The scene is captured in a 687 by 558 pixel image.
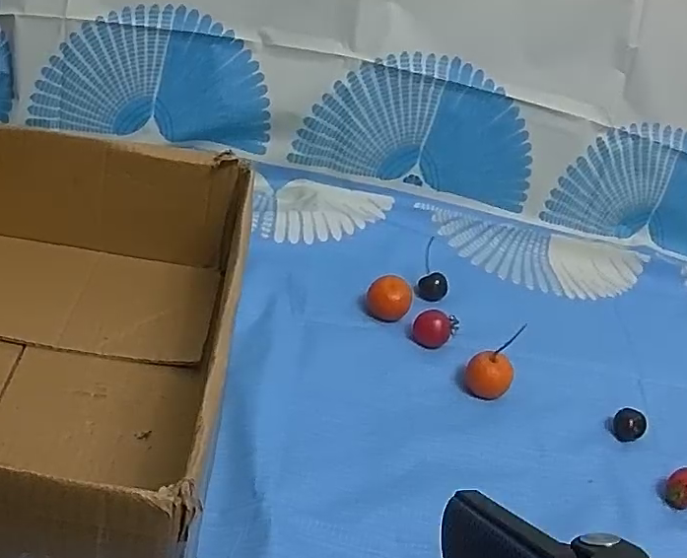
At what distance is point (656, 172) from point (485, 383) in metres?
0.420

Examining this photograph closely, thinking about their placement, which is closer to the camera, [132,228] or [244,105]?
[132,228]

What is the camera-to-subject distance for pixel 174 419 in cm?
45.2

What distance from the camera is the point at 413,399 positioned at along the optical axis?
55.8 centimetres

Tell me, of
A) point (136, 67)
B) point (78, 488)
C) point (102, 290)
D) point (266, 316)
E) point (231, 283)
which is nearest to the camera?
point (78, 488)

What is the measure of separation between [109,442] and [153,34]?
48.7 cm

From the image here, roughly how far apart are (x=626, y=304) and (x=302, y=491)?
1.453ft

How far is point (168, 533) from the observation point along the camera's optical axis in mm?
283

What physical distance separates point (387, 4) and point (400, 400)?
428 millimetres

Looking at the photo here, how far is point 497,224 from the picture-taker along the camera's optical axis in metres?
0.809

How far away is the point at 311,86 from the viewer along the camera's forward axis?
2.536ft

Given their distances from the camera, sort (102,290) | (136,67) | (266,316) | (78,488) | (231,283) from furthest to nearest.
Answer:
(136,67), (266,316), (102,290), (231,283), (78,488)

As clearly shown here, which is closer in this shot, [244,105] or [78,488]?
[78,488]

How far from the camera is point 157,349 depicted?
0.505m

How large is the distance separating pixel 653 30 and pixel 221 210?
55.0 cm

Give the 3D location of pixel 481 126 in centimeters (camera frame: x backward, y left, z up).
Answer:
(-80.0, -15.6, 16.8)

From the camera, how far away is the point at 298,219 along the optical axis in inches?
28.90

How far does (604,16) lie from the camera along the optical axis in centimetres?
76.1

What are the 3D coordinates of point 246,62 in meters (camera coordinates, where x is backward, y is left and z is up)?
(-0.762, 0.098, 0.232)

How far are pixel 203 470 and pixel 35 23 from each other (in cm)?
61.9

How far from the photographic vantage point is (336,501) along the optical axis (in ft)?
1.508

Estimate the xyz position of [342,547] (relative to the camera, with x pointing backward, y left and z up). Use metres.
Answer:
(-0.427, -0.003, -0.161)

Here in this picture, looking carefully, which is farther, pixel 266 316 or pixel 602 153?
pixel 602 153
